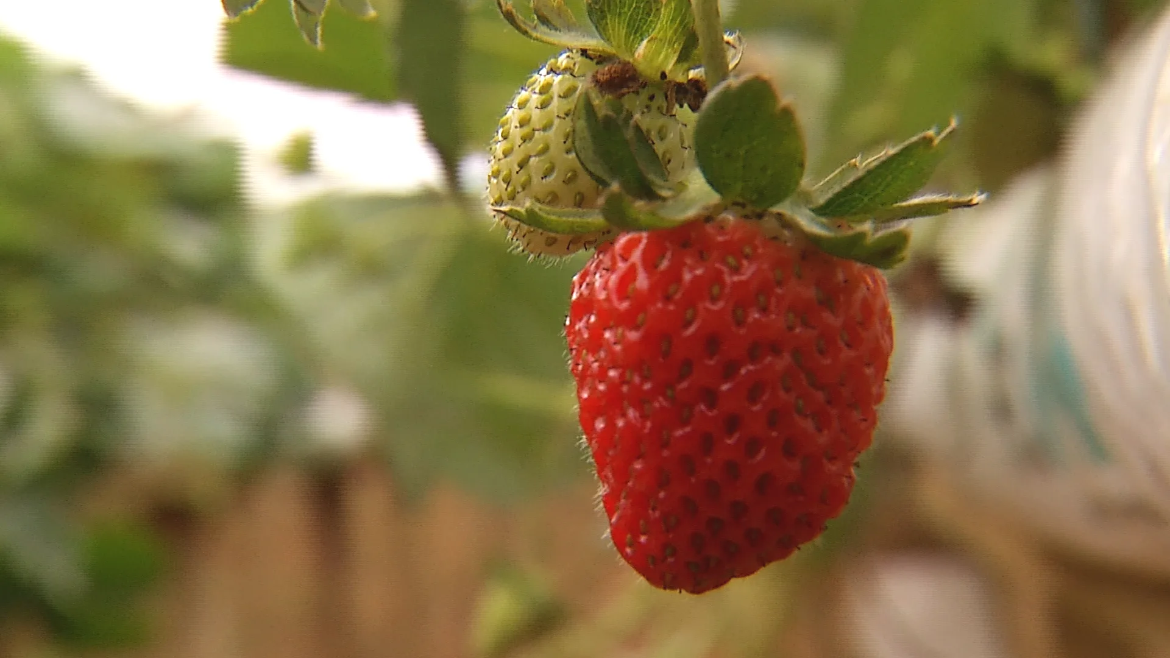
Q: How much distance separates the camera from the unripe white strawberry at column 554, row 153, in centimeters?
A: Roughly 11.9 cm.
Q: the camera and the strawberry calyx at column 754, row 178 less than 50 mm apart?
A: no
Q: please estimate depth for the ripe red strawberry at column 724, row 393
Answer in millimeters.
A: Maybe 113 mm.
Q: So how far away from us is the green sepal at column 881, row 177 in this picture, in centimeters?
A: Around 11.0 cm.
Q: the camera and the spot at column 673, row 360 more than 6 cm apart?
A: yes
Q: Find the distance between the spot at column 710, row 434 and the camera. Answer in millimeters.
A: It's 113 mm away.
